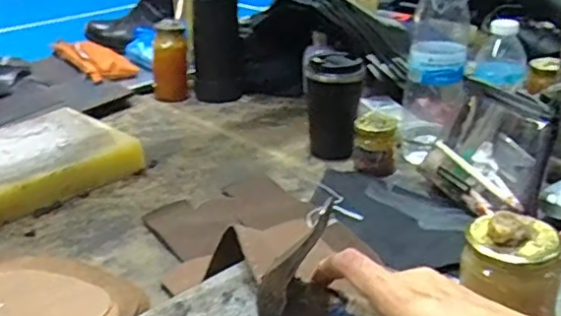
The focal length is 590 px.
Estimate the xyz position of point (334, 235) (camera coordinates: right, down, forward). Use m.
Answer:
(0.060, 0.088, 0.661)

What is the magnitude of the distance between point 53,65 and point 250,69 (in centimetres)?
39.7

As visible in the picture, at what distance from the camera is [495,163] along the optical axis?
2.343 feet

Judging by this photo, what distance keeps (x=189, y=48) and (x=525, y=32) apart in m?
0.72

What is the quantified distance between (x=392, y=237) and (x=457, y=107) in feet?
1.24

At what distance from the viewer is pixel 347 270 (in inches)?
13.63

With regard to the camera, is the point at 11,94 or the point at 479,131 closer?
the point at 479,131

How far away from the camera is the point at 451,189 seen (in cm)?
74.2

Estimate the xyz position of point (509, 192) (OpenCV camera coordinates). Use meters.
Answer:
(0.262, 0.040, 0.674)

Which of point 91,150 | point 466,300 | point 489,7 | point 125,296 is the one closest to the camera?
point 466,300

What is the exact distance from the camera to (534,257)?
503 millimetres

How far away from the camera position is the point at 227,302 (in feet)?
1.49

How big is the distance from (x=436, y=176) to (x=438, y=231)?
0.12 metres

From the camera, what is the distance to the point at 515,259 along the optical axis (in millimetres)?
508

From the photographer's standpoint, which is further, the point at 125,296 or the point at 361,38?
the point at 361,38

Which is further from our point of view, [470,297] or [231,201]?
[231,201]

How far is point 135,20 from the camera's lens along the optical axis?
1345 millimetres

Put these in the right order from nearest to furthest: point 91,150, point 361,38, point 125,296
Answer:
point 125,296
point 91,150
point 361,38

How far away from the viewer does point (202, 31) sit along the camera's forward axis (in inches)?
43.85

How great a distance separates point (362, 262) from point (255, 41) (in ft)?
2.74

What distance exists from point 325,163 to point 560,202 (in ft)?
1.05

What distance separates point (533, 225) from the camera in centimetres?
53.7

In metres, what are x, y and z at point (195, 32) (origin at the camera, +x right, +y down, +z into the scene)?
(-0.163, -0.239, 1.124)
